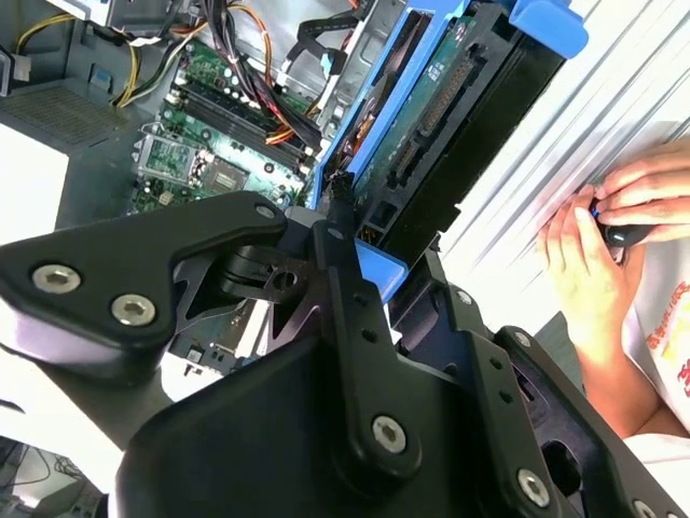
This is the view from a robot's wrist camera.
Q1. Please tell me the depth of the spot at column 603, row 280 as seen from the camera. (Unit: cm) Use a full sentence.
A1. The spot at column 603, row 280 appears at a camera distance of 44.9 cm.

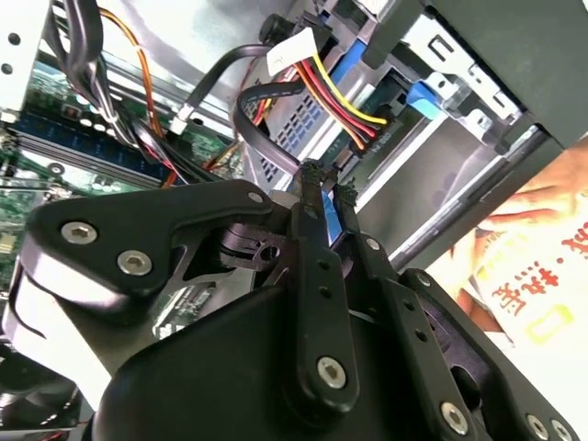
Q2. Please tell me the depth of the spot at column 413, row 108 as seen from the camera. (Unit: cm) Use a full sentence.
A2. The spot at column 413, row 108 appears at a camera distance of 17.0 cm.

